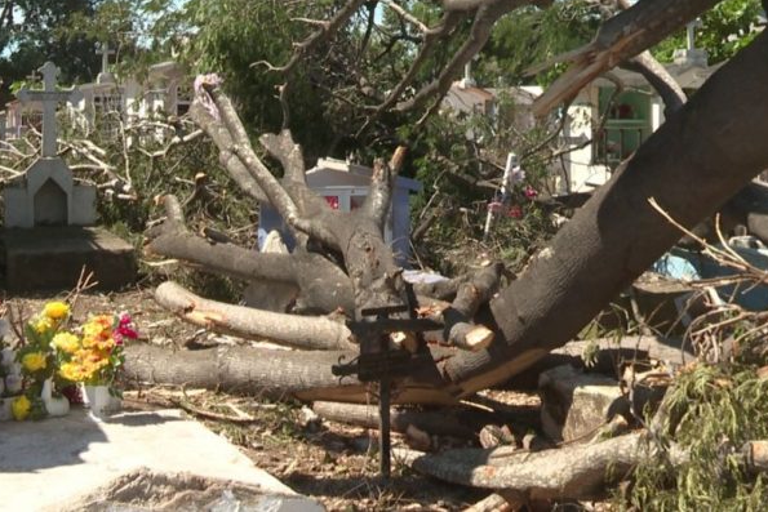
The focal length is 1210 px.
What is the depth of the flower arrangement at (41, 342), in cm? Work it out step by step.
Opposite edges: (53, 300), (34, 382)
Real span ≈ 38.2 cm
Span in the image = √((53 − 34)² + (382 − 300)²) = 84 px
Depth = focal length × real span ÷ span in the image = 1210 × 38.2 ÷ 84 = 550.3 cm
